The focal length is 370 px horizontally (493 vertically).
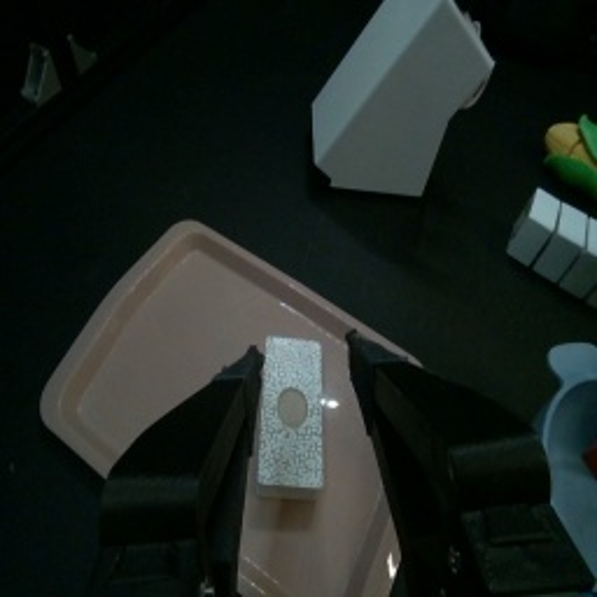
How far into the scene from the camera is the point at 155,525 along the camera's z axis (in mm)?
69

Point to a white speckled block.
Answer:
(292, 416)

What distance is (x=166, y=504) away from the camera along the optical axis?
0.07 metres

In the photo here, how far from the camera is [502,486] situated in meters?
0.07

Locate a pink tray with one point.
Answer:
(164, 350)

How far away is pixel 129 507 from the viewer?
69 millimetres
